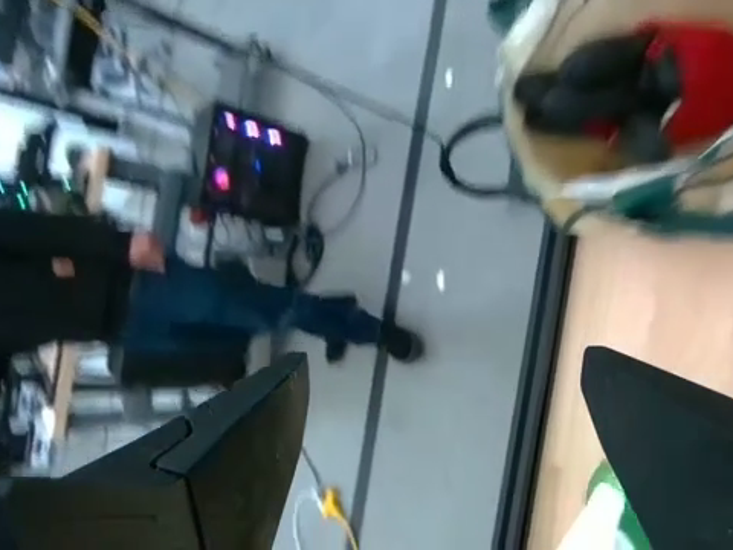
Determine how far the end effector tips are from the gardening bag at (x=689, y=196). Roughly 17.8 cm.
